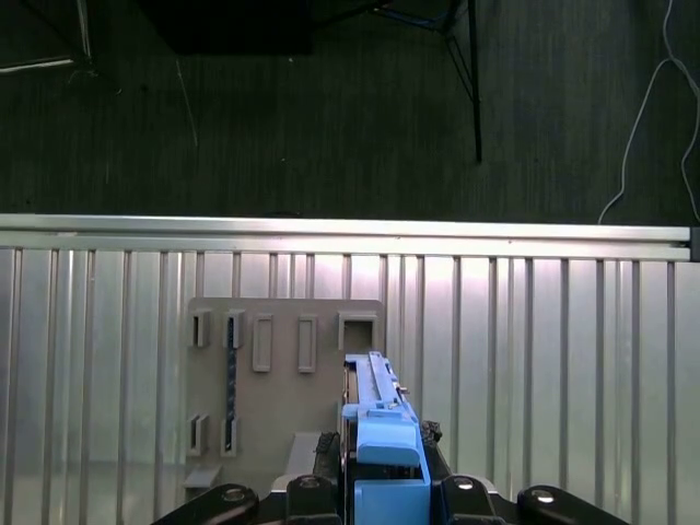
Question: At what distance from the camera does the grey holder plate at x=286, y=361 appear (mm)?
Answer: 452 millimetres

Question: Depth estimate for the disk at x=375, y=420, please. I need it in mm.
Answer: 131 millimetres

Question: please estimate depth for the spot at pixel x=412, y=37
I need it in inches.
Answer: 50.1 inches

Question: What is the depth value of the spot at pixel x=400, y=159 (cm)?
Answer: 125.8 centimetres

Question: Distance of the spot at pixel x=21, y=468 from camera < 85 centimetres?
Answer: Yes

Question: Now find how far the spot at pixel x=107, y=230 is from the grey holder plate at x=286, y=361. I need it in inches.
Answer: 9.5 inches

